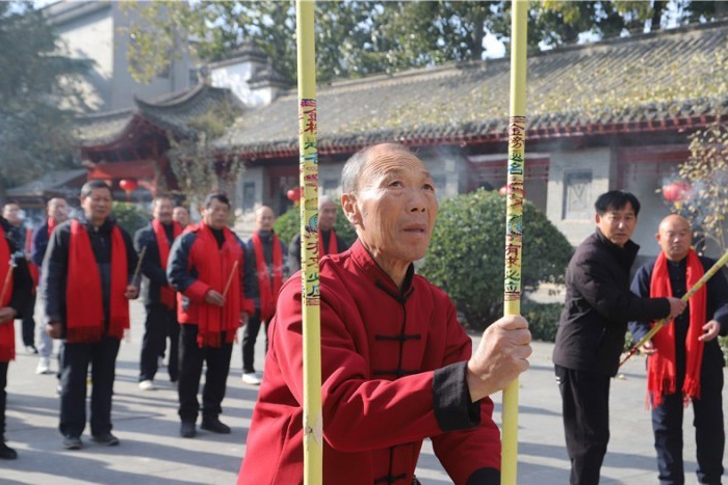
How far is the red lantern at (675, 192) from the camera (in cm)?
1060.9
